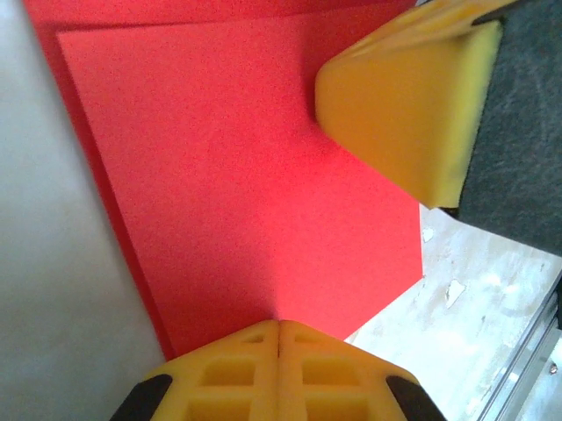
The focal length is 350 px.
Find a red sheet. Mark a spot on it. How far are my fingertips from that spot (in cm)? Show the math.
Where the fingertips would meet: pixel (278, 339), depth ≈ 9.4 cm
Red sheet: pixel (248, 223), depth ≈ 8.2 cm
Forward = object depth − fingertip depth = 8.2 − 9.4 = -1.2 cm
Right of the fingertips ≈ -0.7 cm
Down from the fingertips ≈ -3.2 cm
Total distance = √(forward² + right² + down²) = √((-1.2)² + (-0.7)² + (-3.2)²) = 3.5 cm
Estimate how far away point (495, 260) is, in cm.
17.9
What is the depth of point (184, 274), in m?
0.074
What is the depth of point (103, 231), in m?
0.064
